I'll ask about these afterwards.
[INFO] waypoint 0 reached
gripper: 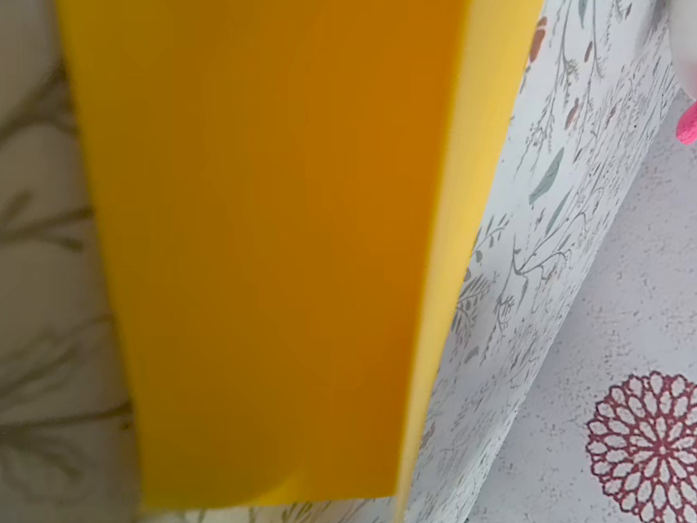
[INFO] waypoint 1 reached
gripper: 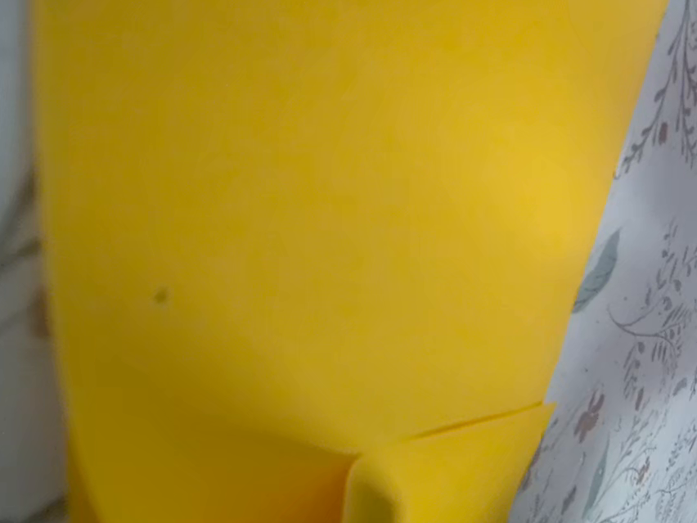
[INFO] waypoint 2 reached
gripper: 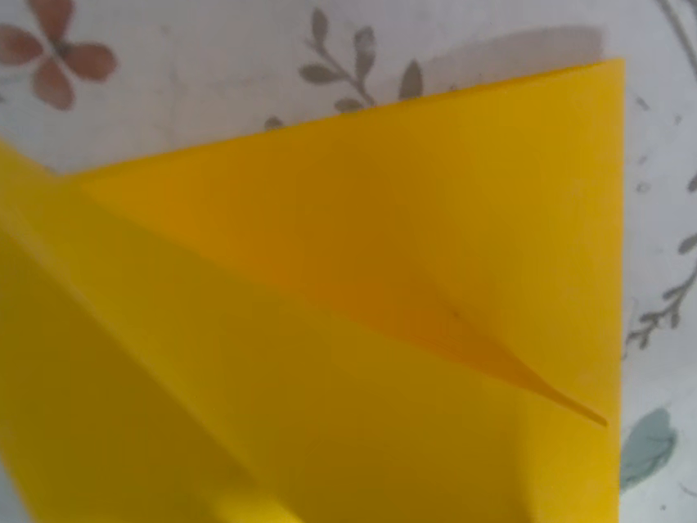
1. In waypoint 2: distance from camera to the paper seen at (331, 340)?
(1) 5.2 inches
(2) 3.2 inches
2
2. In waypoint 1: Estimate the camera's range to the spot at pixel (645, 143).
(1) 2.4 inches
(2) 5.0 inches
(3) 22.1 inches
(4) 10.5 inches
2
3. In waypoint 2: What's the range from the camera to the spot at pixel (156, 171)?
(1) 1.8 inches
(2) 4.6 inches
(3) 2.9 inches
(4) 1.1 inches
3
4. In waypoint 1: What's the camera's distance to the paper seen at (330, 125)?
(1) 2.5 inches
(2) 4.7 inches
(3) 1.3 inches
1
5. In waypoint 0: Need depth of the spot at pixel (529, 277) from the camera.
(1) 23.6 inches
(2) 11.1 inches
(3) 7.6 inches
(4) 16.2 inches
2
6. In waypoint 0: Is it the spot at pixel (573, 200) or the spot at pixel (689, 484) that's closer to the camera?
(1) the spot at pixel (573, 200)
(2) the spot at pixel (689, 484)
1
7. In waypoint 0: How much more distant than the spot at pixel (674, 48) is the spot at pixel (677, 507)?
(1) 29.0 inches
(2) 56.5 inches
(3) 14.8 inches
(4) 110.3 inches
3
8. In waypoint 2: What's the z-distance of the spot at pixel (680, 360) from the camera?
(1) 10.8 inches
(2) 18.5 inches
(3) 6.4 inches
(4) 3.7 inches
4
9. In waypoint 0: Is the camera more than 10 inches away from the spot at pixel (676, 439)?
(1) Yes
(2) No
1
